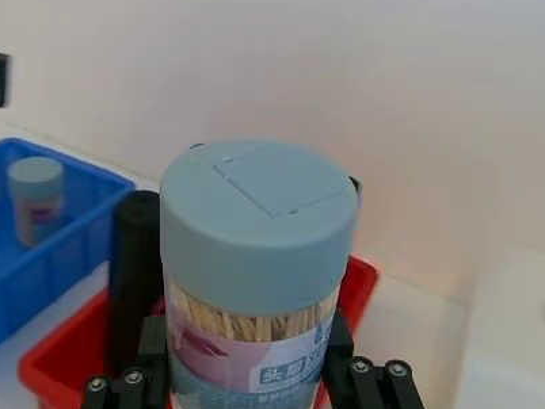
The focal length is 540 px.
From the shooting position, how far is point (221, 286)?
0.373ft

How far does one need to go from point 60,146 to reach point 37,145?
0.16 m

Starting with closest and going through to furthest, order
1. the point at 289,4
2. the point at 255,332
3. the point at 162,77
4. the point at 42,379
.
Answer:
the point at 255,332, the point at 42,379, the point at 289,4, the point at 162,77

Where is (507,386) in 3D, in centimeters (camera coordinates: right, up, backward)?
(19.1, -14.8, -46.1)

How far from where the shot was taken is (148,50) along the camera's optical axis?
579 millimetres

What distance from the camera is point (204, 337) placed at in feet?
0.41

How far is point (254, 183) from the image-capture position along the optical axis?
124 mm

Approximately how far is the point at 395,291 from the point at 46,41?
0.51 m

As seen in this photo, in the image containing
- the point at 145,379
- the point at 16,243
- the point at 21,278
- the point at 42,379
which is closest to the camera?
the point at 145,379

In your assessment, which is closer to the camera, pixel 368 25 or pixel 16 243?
pixel 368 25

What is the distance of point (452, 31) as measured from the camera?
1.452ft

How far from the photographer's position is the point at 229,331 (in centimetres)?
12.1

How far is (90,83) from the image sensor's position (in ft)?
2.09

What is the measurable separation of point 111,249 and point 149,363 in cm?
19.1

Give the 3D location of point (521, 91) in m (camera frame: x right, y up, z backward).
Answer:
(0.201, 0.092, -0.442)

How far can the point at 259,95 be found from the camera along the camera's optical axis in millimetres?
545

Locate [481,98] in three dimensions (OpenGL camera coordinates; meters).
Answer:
(0.175, 0.090, -0.456)

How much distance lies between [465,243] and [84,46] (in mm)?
474

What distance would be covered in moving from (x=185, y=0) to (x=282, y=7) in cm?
11.0

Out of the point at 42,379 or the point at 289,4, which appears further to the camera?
the point at 289,4

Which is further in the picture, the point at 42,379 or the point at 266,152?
the point at 42,379

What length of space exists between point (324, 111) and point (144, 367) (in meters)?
0.41

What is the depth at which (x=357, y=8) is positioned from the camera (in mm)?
466
